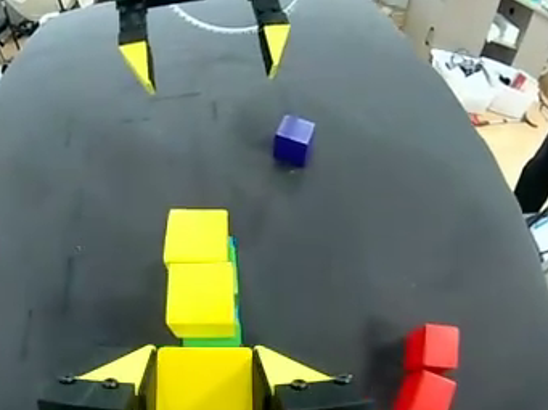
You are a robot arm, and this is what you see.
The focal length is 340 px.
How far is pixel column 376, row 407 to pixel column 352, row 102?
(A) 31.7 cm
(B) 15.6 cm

(A)

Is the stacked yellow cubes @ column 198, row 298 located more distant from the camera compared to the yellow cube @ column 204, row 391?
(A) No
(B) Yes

(B)

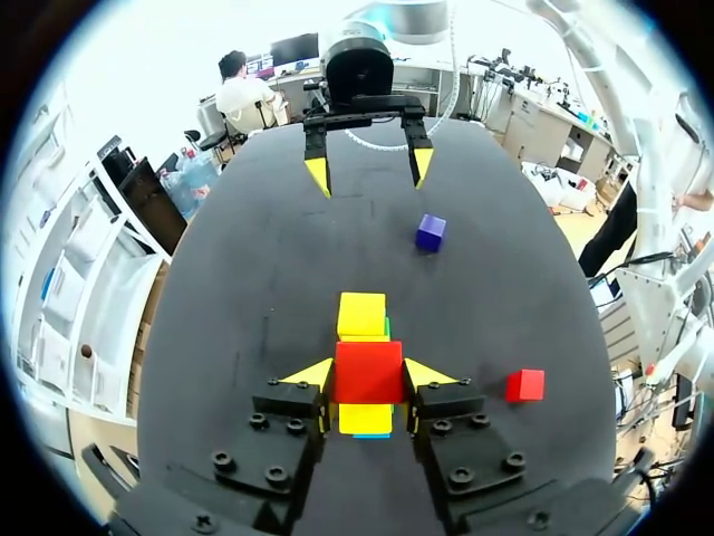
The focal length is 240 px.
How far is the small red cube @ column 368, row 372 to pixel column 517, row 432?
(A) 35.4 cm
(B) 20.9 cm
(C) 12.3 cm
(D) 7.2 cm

(B)

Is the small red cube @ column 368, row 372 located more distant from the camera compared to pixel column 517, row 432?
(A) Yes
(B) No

(B)

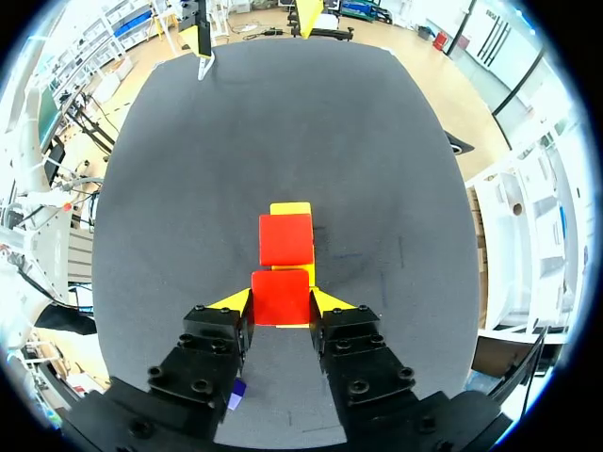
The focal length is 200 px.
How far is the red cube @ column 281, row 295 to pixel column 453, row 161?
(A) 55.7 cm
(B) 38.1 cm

(B)

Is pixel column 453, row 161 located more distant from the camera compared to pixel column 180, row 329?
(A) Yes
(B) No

(A)

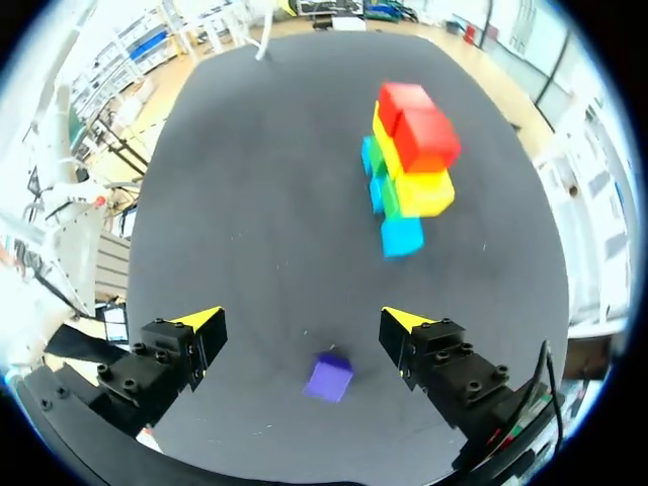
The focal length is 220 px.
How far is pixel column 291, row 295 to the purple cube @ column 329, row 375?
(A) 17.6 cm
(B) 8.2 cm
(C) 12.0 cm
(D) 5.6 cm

(B)

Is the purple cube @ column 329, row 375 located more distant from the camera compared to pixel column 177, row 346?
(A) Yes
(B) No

(A)

